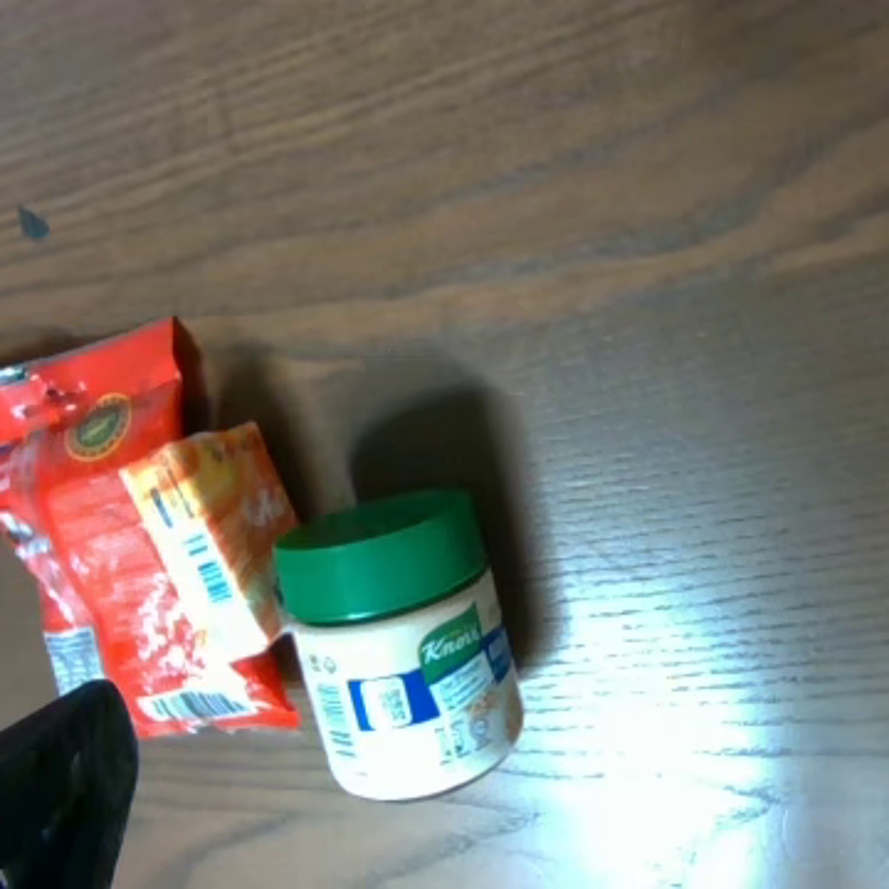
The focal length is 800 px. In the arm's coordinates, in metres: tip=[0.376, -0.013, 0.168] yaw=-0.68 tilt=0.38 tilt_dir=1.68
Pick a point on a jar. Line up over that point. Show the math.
Jar: pixel (383, 566)
Spot straight below the gripper: (666, 463)
Gap right in the picture ≈ -0.074 m
Gap up in the picture ≈ -0.024 m
Picture right, in the arm's axes = (cos(yaw), sin(yaw)) = (cos(-0.68), sin(-0.68)) = (0.778, -0.629)
Picture up, in the arm's axes = (-sin(yaw), cos(yaw)) = (0.629, 0.778)
Move = gap right · picture right + gap up · picture up = -0.074 · (0.778, -0.629) + (-0.024) · (0.629, 0.778) = (-0.073, 0.028) m
New position = tip + move = (0.376, -0.013) + (-0.073, 0.028) = (0.303, 0.015) m
Distance to move = √((-0.073)² + 0.028²) = 0.078 m
Lined up already (within 0.02 m)? 0.078 ≥ 0.02, so no
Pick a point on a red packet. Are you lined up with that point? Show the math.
Red packet: pixel (70, 416)
Spot straight below the gripper: (666, 463)
Gap right in the picture ≈ -0.226 m
Gap up in the picture ≈ 0.009 m
Picture right, in the arm's axes = (cos(yaw), sin(yaw)) = (cos(-0.68), sin(-0.68)) = (0.778, -0.629)
Picture up, in the arm's axes = (-sin(yaw), cos(yaw)) = (0.629, 0.778)
Move = gap right · picture right + gap up · picture up = -0.226 · (0.778, -0.629) + 0.009 · (0.629, 0.778) = (-0.170, 0.149) m
New position = tip + move = (0.376, -0.013) + (-0.170, 0.149) = (0.206, 0.136) m
Distance to move = √((-0.170)² + 0.149²) = 0.226 m
Lined up (within 0.02 m)? 0.226 ≥ 0.02, so no
